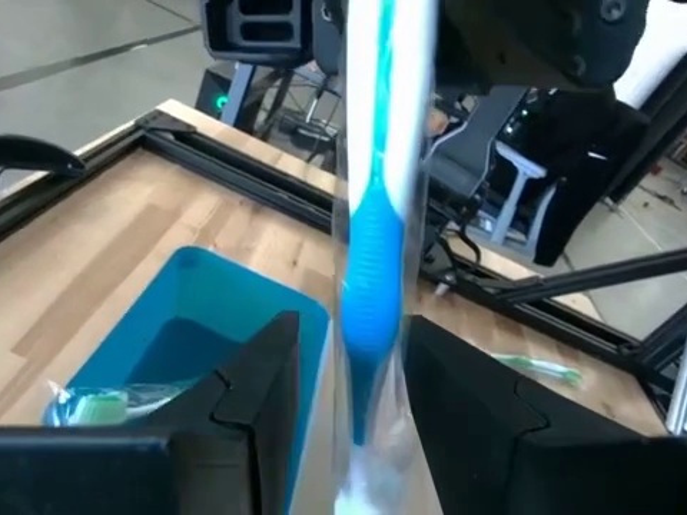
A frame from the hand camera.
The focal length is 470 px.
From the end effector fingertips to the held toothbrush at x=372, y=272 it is 3.0 cm.
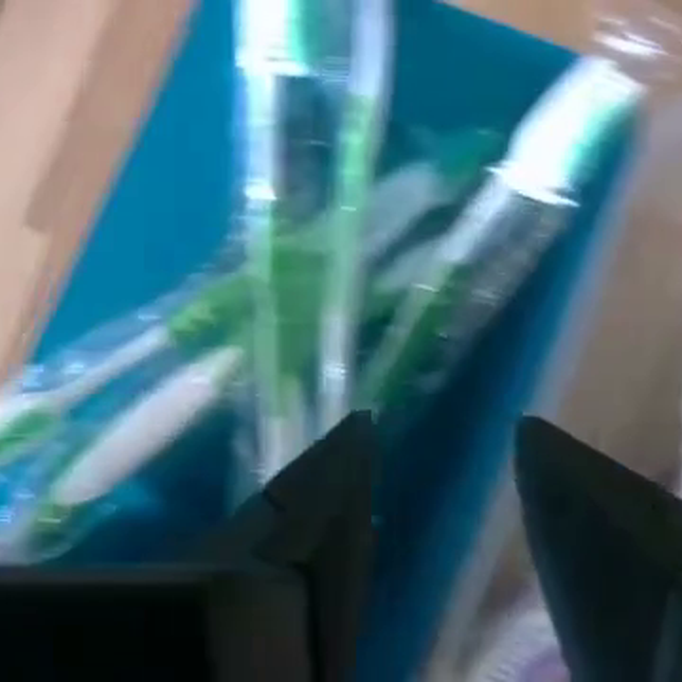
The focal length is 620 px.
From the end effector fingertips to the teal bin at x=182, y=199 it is 10.7 cm.
